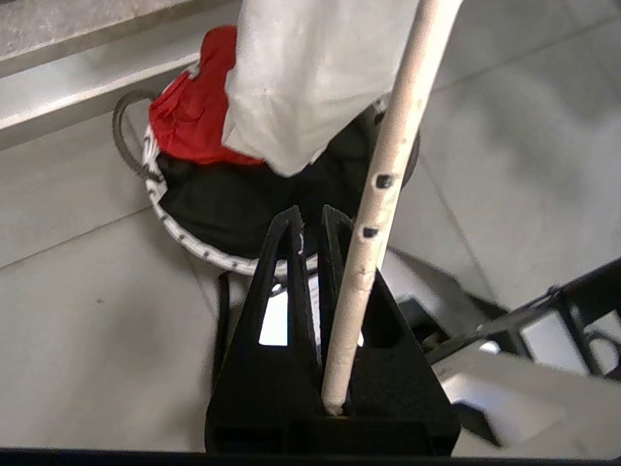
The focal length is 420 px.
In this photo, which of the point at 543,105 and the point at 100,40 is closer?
the point at 100,40

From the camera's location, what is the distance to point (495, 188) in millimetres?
1125

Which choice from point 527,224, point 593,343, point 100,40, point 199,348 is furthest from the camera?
point 527,224

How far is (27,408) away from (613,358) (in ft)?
3.25

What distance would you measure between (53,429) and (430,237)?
929 millimetres

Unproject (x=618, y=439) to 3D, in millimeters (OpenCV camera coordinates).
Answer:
(182, 123, 264)

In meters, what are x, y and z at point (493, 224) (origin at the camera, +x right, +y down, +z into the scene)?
(0.458, -0.020, 1.105)

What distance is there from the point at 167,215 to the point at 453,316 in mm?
507

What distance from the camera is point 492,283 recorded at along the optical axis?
42.36 inches

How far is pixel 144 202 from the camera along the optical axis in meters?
0.91

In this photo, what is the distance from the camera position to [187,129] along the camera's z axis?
61.0 centimetres

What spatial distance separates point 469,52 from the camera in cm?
117.7

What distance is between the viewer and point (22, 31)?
0.66 m

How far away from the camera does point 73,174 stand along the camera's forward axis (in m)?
0.89

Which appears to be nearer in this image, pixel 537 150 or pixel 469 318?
pixel 469 318

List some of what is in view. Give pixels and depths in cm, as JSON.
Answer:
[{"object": "small round laundry basket", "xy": [181, 235], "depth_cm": 60.8}]

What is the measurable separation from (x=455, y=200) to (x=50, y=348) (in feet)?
3.25

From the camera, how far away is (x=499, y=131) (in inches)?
45.43
